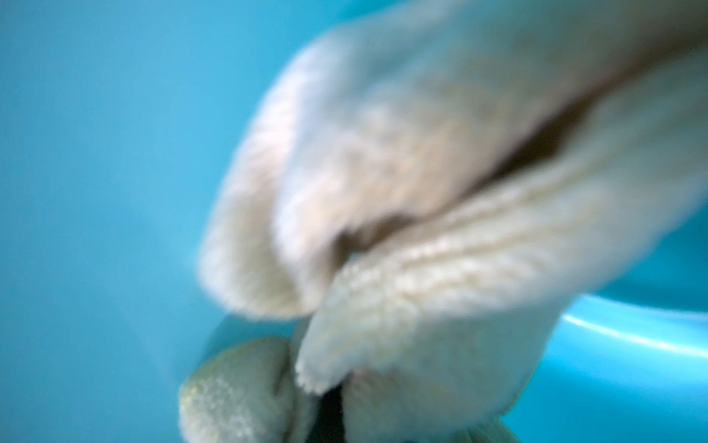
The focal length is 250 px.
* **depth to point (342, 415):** 6.8 centimeters
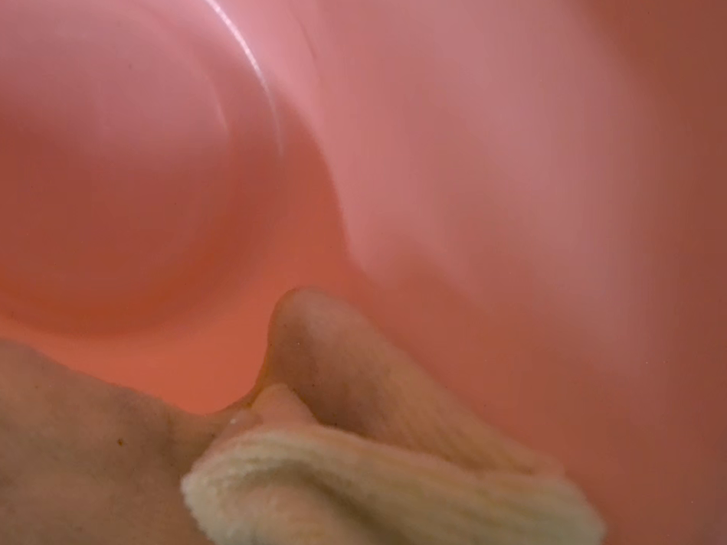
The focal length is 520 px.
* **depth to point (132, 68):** 11.9 centimeters
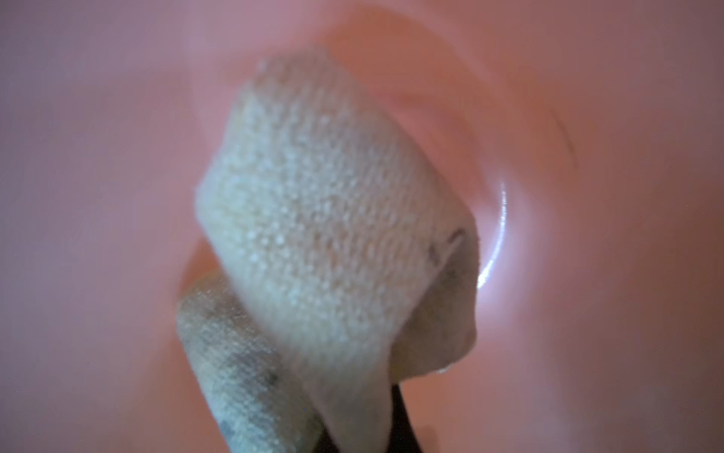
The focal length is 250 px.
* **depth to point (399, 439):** 6.2 centimeters
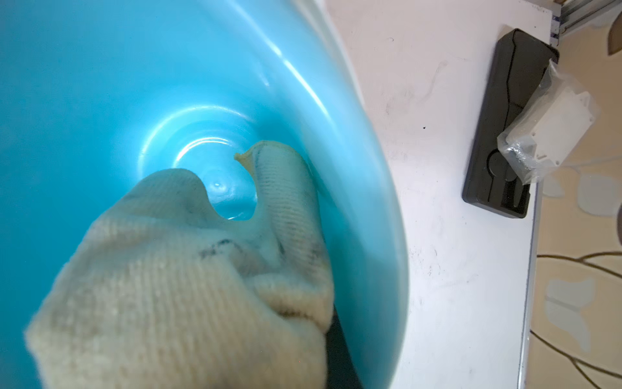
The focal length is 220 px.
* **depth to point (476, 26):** 34.6 centimeters
